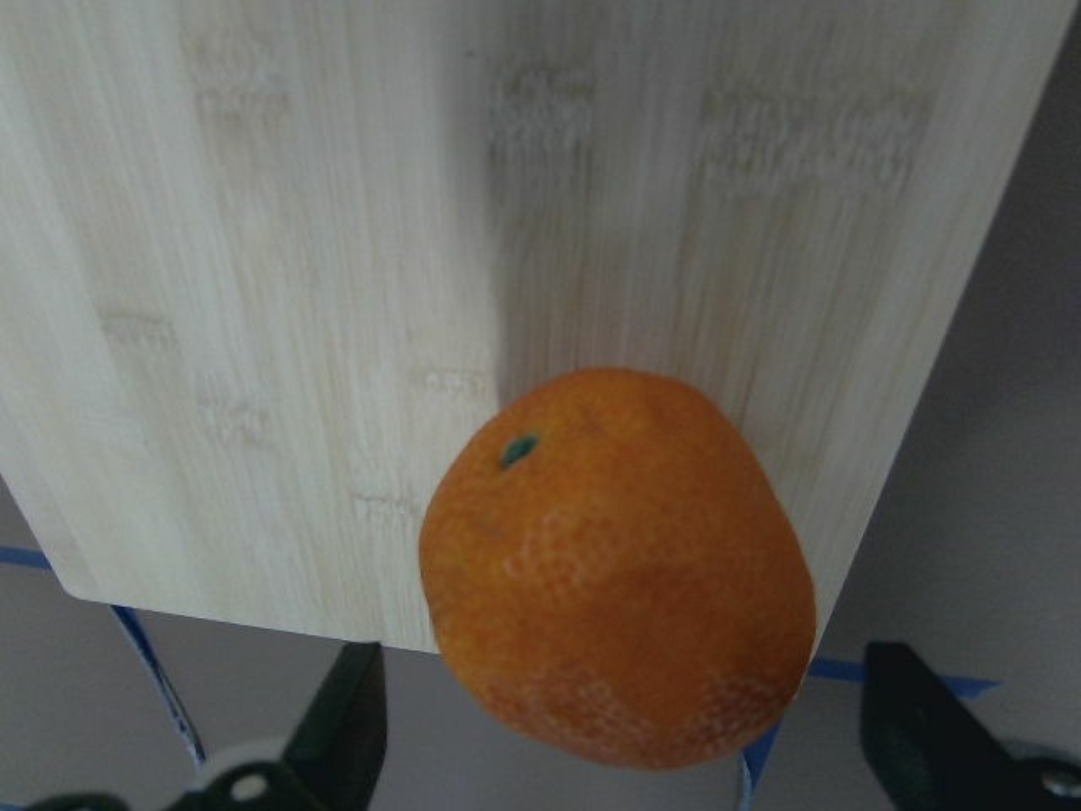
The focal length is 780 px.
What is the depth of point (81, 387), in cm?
20.2
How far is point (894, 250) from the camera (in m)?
0.146
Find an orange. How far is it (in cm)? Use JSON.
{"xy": [620, 595], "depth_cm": 12.3}
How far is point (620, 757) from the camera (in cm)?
13.7
